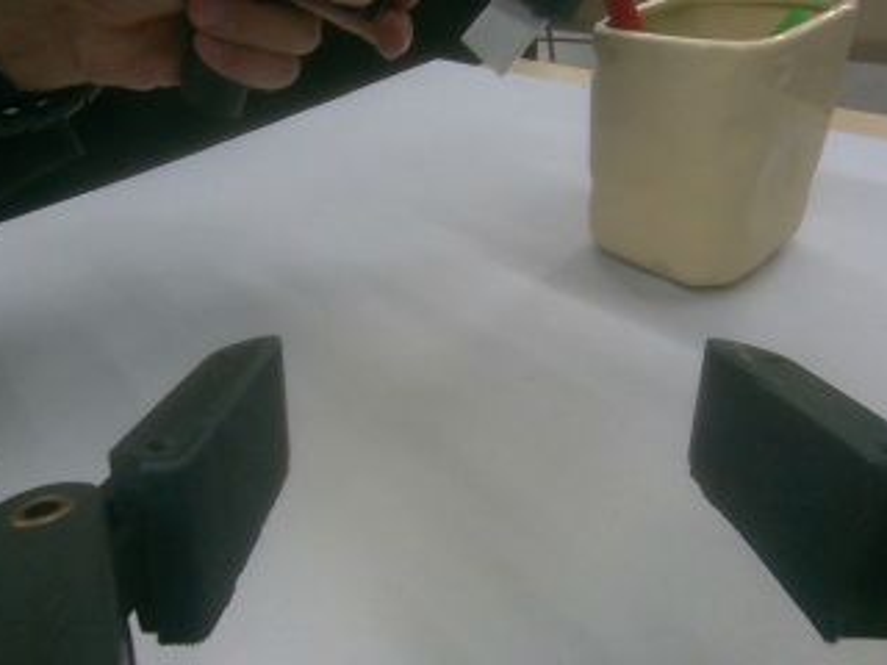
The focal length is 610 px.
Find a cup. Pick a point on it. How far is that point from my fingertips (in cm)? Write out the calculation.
Where the fingertips would meet: pixel (481, 367), depth ~ 11.2 cm
Cup: pixel (713, 131), depth ~ 23.2 cm
Forward = object depth - fingertip depth = 23.2 - 11.2 = 12.0 cm
Right of the fingertips ~ 9.9 cm
Down from the fingertips ~ -8.4 cm
Straight-line distance = sqrt(forward**2 + right**2 + down**2) = sqrt(12.0**2 + 9.9**2 + (-8.4)**2) = 17.7 cm
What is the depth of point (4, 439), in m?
0.27
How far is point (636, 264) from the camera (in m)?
0.30
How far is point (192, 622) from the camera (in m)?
0.07
